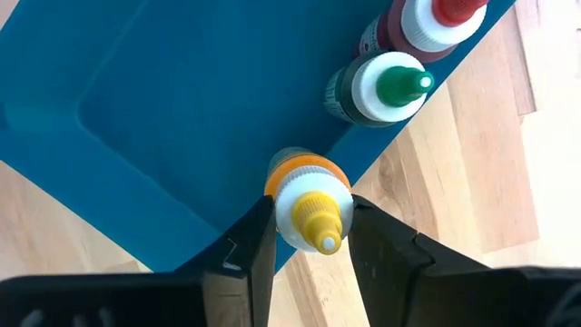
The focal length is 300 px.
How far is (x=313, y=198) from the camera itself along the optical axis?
0.094 meters

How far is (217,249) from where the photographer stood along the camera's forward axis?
0.219 feet

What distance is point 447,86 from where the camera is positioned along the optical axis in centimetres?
20.7

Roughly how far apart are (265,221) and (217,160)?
14.5 centimetres

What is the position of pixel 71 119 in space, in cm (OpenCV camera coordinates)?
(-15.8, -3.1, 21.3)

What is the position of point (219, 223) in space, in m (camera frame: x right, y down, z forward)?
(-0.053, 0.047, 0.227)

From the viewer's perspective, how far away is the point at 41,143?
18.8 centimetres

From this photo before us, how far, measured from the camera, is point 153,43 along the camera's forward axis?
0.206m

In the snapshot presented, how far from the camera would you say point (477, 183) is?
0.712 feet

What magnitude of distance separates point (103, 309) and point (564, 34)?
0.285 m

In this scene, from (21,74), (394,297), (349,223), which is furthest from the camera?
(21,74)

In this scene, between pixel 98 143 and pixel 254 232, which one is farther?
pixel 98 143

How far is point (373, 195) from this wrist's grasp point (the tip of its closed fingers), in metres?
0.124

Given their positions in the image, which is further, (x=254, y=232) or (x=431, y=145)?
(x=431, y=145)

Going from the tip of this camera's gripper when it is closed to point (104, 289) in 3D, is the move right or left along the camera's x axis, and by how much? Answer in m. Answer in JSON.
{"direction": "left", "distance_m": 0.031}

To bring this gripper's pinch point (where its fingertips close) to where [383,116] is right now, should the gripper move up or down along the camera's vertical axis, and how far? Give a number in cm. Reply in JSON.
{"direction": "up", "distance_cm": 3.6}

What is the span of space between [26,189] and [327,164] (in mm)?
245

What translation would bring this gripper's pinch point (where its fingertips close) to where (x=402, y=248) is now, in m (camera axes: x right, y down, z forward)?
(0.016, 0.001, -0.041)

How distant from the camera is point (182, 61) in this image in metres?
0.208

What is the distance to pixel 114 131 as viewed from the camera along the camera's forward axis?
8.54 inches

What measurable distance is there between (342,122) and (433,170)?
0.250 feet

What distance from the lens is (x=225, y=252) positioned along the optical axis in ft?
0.214

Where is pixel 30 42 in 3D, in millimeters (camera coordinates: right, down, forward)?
(-147, -68, 167)

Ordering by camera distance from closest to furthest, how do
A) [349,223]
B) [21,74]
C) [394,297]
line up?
[394,297] < [349,223] < [21,74]

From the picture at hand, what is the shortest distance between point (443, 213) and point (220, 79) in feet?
0.628

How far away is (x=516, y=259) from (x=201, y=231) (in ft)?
0.793
